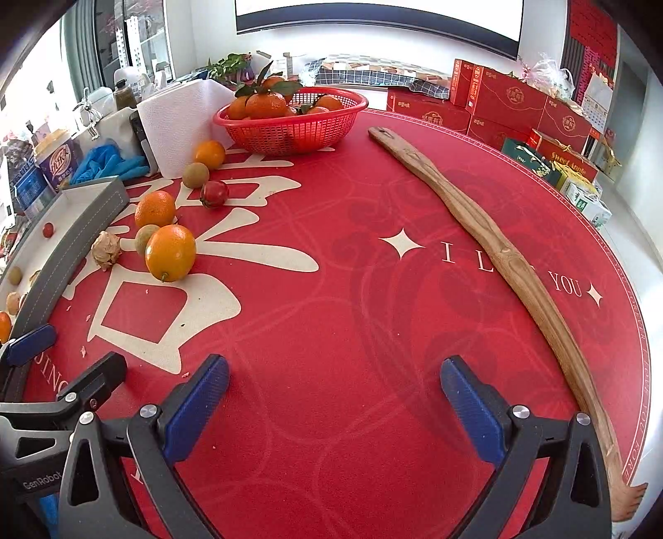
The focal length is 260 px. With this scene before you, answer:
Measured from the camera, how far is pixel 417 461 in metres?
0.087

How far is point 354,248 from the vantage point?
158 millimetres

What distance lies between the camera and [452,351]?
118 millimetres

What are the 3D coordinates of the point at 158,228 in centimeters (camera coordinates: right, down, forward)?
(-12.3, -3.8, 14.5)

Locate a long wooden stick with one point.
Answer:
(489, 245)

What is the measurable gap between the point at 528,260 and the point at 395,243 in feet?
0.370

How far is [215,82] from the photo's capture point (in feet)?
0.686

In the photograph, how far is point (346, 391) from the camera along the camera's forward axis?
0.107 metres

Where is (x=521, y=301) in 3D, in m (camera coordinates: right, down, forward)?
(0.120, 0.011, 0.132)

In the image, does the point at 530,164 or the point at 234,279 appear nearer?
the point at 234,279

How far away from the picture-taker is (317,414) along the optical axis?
0.332 feet

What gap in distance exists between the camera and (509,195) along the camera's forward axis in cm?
21.1

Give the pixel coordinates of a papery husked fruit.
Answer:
[106, 250]

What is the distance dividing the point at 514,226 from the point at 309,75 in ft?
4.918

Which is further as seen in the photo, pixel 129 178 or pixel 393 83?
pixel 393 83

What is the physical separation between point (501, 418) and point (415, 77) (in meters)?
1.570

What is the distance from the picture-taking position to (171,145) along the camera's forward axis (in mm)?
196

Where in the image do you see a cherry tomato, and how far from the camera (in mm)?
(214,194), 173 mm

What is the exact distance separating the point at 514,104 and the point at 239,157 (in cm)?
136.9

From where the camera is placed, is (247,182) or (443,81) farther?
(443,81)
